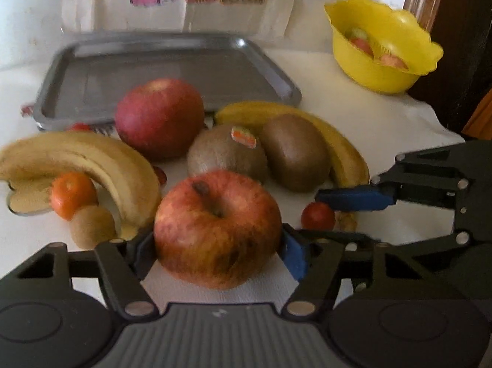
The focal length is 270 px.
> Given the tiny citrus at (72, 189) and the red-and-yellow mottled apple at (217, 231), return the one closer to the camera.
The red-and-yellow mottled apple
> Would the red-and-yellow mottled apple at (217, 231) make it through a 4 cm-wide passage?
No
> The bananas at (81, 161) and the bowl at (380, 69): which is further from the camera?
The bowl
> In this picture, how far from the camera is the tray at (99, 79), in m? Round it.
0.31 m
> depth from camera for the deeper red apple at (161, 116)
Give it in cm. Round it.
19 cm
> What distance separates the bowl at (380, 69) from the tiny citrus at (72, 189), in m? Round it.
0.41 m
